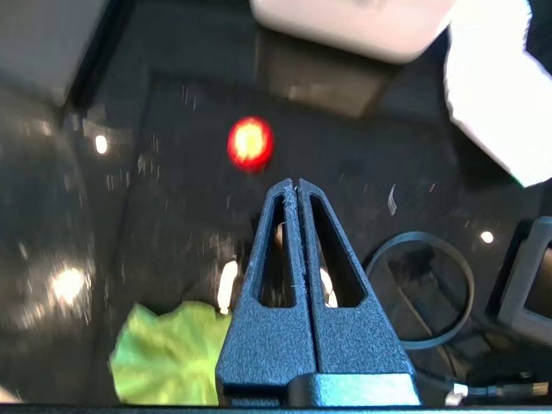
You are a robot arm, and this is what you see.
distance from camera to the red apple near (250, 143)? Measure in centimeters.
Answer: About 28.4cm
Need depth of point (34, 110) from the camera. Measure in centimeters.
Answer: About 30.8cm
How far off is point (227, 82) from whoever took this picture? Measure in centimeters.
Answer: About 31.4cm
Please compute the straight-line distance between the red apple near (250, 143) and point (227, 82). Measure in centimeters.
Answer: About 6.8cm
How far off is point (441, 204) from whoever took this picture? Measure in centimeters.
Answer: About 30.8cm
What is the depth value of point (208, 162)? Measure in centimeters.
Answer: About 30.9cm
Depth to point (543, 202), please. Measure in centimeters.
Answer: About 30.7cm
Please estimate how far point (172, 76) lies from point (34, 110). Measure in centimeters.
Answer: About 12.0cm
